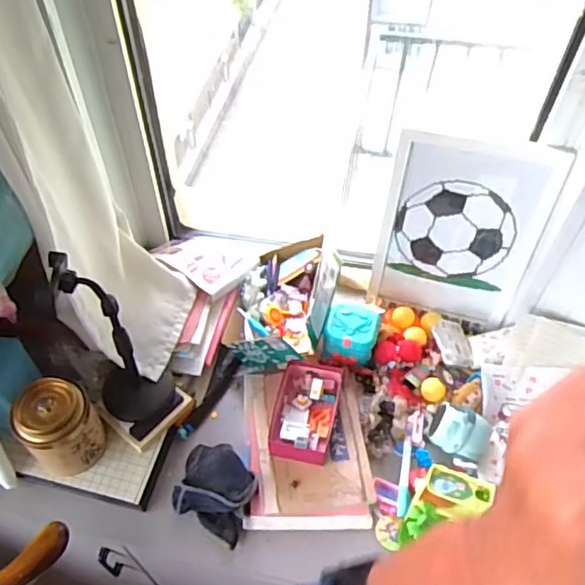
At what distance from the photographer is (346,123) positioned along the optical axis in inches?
90.14

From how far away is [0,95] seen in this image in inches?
24.27

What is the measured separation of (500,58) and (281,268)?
1.444 metres

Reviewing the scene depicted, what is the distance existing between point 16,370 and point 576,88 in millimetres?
817

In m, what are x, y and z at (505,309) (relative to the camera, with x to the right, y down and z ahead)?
(0.354, 0.032, 0.981)

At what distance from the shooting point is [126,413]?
0.844 m

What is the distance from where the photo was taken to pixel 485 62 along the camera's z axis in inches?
81.82

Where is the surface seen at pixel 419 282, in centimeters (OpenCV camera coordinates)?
(21.8, -1.3, 101.1)

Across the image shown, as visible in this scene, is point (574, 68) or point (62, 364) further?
point (62, 364)

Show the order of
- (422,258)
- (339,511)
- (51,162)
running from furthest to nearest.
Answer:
(422,258) > (339,511) > (51,162)

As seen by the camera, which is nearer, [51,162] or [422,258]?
[51,162]

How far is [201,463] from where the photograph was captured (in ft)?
2.691

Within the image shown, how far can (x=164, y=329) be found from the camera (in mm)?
902

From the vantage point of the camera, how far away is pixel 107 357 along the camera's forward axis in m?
0.846

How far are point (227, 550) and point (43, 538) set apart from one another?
246mm

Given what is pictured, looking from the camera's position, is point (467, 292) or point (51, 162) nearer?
point (51, 162)

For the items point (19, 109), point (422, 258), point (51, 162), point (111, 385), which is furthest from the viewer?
point (422, 258)

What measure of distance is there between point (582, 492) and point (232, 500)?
0.660 m

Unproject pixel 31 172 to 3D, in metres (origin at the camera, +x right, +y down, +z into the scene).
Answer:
(-0.302, -0.138, 0.655)

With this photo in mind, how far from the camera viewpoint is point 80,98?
0.793 meters

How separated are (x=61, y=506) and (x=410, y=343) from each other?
0.622 metres

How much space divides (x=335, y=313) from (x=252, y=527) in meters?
0.354

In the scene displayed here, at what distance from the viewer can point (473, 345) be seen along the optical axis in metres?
0.941
